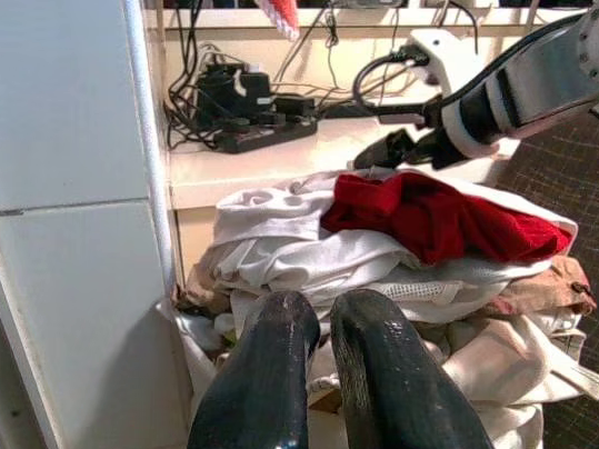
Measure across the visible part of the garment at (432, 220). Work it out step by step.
Physical size ≈ 17.6 cm
Opposite edges: (334, 188), (545, 258)
Size in pixels = √((545 − 334)² + (258 − 188)²) = 222 px
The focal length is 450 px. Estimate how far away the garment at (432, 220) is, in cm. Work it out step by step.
Distance = focal length × physical size ÷ size in pixels = 450 × 17.6 ÷ 222 = 35.7 cm
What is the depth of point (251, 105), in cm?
100.0
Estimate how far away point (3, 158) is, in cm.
32.0
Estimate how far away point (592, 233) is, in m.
0.547
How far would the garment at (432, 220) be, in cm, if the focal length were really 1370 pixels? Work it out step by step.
Distance = focal length × physical size ÷ size in pixels = 1370 × 17.6 ÷ 222 = 108.6 cm
